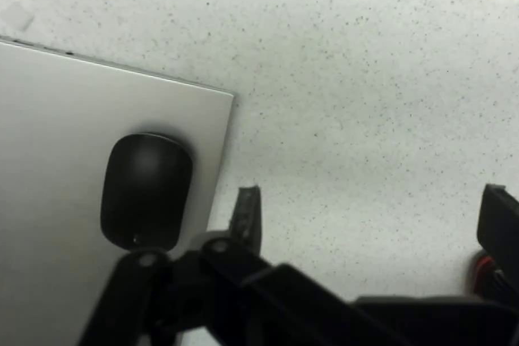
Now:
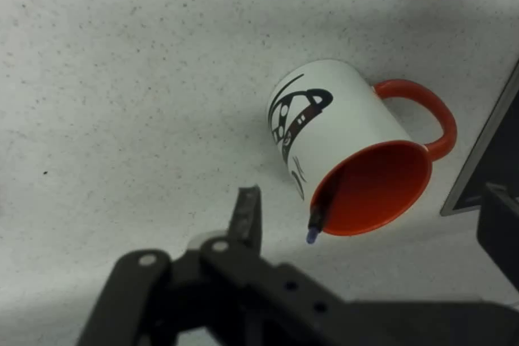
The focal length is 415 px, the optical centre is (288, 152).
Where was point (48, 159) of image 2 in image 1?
out of view
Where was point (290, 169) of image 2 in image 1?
out of view
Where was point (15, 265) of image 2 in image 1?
out of view
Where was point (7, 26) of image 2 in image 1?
hidden
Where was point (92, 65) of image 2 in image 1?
hidden
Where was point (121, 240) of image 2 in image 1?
out of view
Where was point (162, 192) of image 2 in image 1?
out of view
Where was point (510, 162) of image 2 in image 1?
out of view
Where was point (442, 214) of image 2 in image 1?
out of view
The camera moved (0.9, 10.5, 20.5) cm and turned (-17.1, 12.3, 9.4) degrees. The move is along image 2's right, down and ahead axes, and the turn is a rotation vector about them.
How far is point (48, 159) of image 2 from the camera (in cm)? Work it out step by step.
Same point in image 1: out of view, so can't triangulate
Depth by eye ~ 28.0 cm
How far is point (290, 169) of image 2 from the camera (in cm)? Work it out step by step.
Same point in image 1: out of view, so can't triangulate
Depth by eye ~ 27.2 cm
